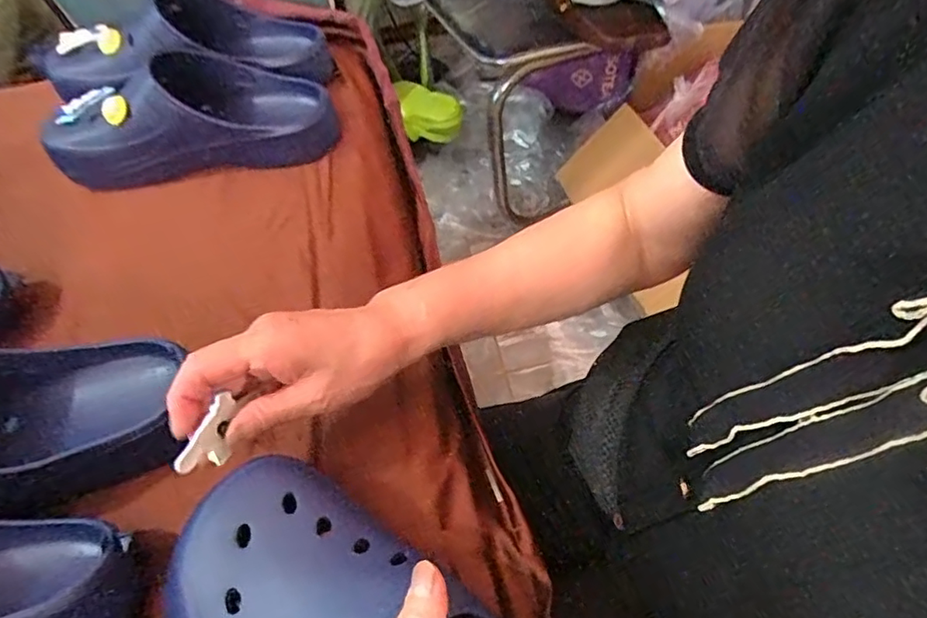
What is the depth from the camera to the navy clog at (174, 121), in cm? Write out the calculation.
Edge pixels: (41, 136), (330, 95)
Physical size across the line of sight ~ 27.1 cm
Apparent size = sqrt((330 - 41)**2 + (136 - 95)**2) = 292 px
Focal length ~ 570 px
Depth = focal length * physical size / apparent size = 570 * 27.1 / 292 = 52.9 cm
